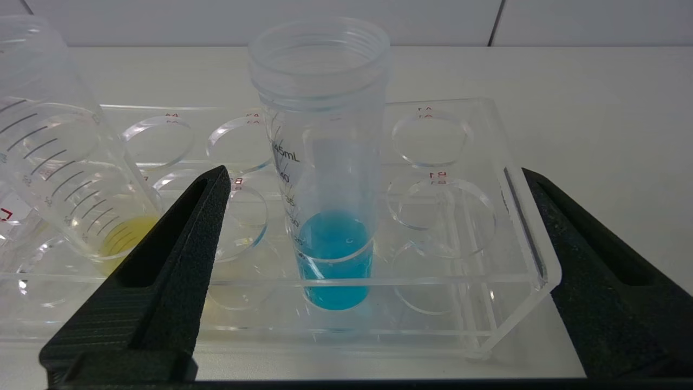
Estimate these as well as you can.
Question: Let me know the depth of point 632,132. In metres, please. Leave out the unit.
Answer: 0.263

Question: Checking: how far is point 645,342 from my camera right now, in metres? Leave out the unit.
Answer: 0.063

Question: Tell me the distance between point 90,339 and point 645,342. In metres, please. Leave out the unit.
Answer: 0.100

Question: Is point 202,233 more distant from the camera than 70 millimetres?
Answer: Yes.

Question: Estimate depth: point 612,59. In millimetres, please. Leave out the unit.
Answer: 320

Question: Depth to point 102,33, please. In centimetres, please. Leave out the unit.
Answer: 34.8

